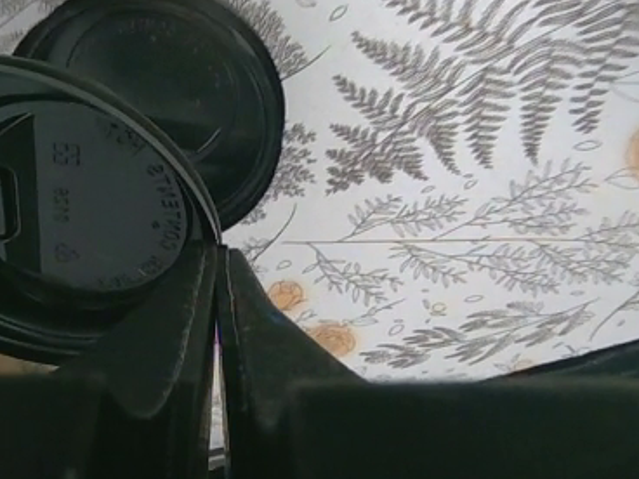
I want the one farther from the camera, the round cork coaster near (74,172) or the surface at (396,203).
Round cork coaster not visible.
I'd like the distance from the camera to the surface at (559,367). I need it in meters.
0.378
Locate a black plastic lid and estimate the distance from the camera (meters).
(11,205), 0.154 m
